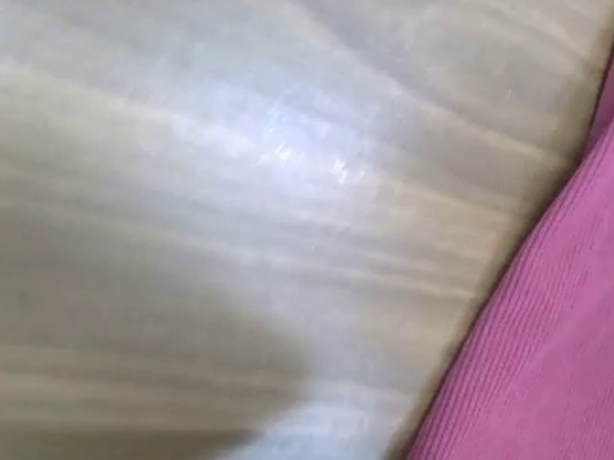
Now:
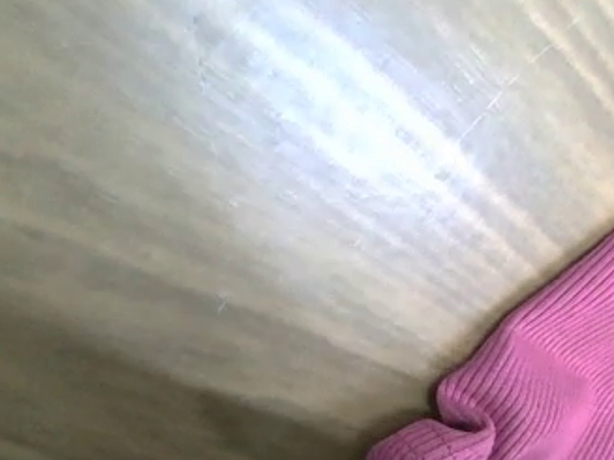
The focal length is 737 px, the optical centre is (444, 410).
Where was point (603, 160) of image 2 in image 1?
[395, 315]
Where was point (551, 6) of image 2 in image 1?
[290, 248]
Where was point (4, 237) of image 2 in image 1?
out of view
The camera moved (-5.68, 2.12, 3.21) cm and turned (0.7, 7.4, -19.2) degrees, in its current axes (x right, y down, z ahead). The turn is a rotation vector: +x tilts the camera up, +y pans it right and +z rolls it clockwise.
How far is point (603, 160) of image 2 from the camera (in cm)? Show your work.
Same point in image 1: (395, 315)
Lens distortion: small
Corrected for the turn = (395, 315) rotated by (-0.7, -7.4, 19.2) degrees = (333, 296)
Parallax in x = 333 - 603 = -270 px
Pixels from centre = 333 - 444 = -111 px
Depth = (focal length * move right - pixels from centre * move ahead) / parallax = (737 * (-5.68) - (-111) * 3.21) / (-270) = (-4186.16 - (-356.31)) / (-270) = -3829.85 / (-270) = 14.2 cm
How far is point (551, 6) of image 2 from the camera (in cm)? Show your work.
Same point in image 1: (290, 248)
Lens distortion: small
Corrected for the turn = (290, 248) rotated by (-0.7, -7.4, 19.2) degrees = (253, 194)
Parallax in x = 253 - 551 = -298 px
Pixels from centre = 253 - 444 = -191 px
Depth = (focal length * move right - pixels from centre * move ahead) / parallax = (737 * (-5.68) - (-191) * 3.21) / (-298) = (-4186.16 - (-613.11)) / (-298) = -3573.05 / (-298) = 12.0 cm
